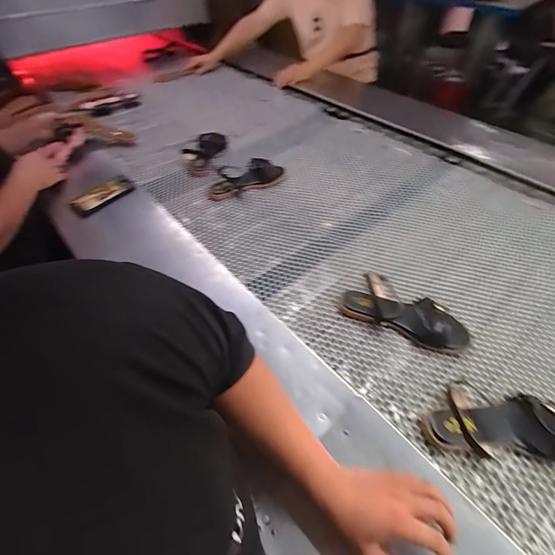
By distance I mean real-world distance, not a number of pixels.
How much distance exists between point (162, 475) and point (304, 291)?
47.9 cm

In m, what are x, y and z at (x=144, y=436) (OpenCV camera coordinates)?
(-0.107, 0.127, 0.251)

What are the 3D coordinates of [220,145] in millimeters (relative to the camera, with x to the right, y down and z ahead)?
(-199, -463, 1098)

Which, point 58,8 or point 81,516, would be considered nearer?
point 81,516

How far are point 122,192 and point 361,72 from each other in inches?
55.62

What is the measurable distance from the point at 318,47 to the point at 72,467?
1.814m

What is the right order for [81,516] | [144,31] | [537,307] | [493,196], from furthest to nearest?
[144,31], [493,196], [537,307], [81,516]

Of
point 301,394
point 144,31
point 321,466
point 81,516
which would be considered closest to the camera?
point 81,516

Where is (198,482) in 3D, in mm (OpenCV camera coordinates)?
(-64, 166, 253)

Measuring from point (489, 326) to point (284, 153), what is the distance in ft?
2.609

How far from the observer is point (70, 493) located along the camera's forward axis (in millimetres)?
232

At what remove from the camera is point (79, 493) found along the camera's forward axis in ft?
0.770

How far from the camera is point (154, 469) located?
0.250 metres

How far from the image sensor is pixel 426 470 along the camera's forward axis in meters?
0.420

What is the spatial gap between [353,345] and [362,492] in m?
0.265

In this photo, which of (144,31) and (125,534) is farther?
(144,31)

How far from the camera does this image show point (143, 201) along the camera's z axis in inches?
35.42

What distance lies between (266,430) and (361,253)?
494 mm

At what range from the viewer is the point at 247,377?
401mm

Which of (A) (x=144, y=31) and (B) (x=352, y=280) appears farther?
(A) (x=144, y=31)

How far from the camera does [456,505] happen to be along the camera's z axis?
408 millimetres

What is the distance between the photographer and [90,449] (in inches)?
9.34

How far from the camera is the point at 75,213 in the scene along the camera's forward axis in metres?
0.869
